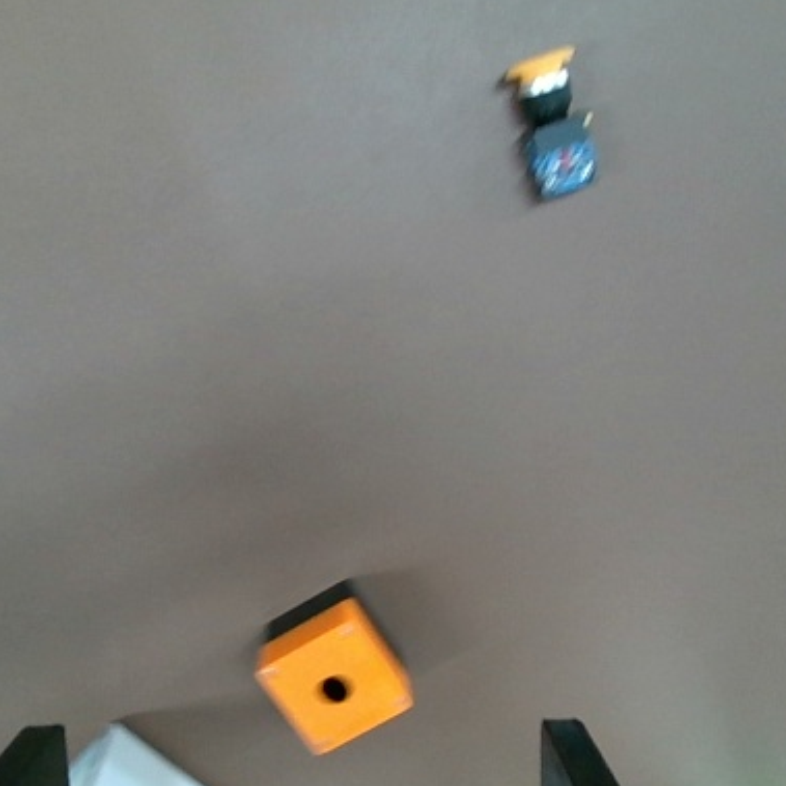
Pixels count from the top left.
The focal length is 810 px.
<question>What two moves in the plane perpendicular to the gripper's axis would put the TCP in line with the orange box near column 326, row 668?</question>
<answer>left 0.6 cm, then down 12.6 cm</answer>
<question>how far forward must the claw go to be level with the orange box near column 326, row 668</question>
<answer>about 34.5 cm</answer>
